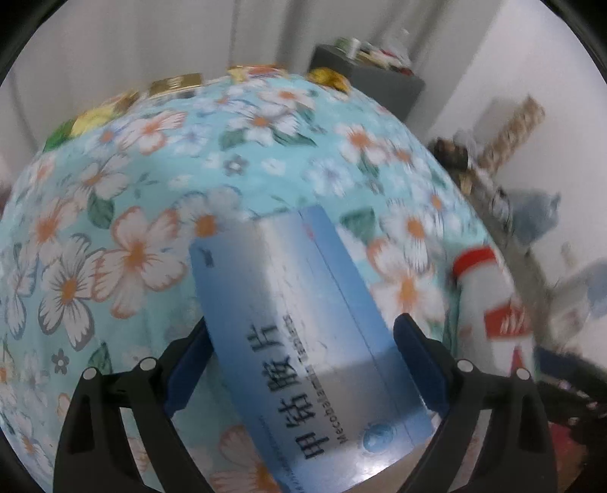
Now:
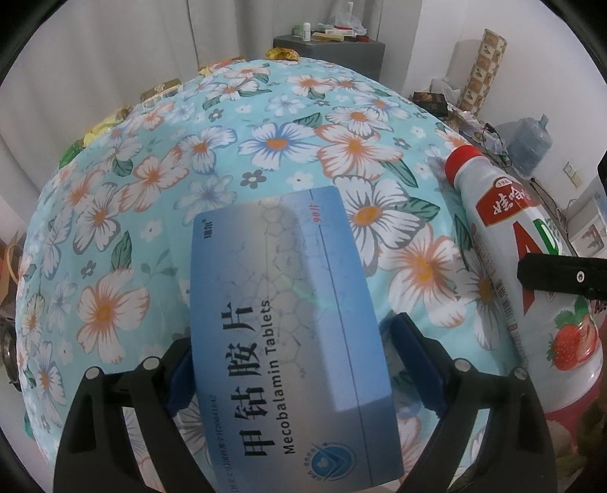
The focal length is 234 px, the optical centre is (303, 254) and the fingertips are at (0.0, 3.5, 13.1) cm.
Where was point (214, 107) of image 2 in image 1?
[235, 152]
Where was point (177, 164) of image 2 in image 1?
[171, 245]
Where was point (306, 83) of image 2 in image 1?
[357, 139]
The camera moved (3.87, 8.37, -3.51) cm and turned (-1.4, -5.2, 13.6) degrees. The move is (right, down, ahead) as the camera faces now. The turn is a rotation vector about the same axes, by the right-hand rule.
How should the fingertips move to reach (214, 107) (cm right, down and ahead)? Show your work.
Match in image 1: (235, 152)
Lens distortion: too large to triangulate
Depth by eye ≈ 20.1 cm
Right of the camera ≈ -9.5 cm
Down from the camera ≈ -15.7 cm
From the fingertips = (right, down, depth) - fingertips = (-9.5, -15.7, 20.1) - (0.0, 3.5, 13.1) = (-9.5, -19.2, 7.0) cm
Between the fingers? no
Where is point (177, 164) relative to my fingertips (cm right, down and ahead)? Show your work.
Match in image 1: (171, 245)
Lens distortion: too large to triangulate
Depth by eye ≈ 15.9 cm
Right of the camera ≈ -10.2 cm
Down from the camera ≈ -7.3 cm
From the fingertips = (right, down, depth) - fingertips = (-10.2, -7.3, 15.9) - (0.0, 3.5, 13.1) = (-10.2, -10.8, 2.8) cm
Between the fingers? no
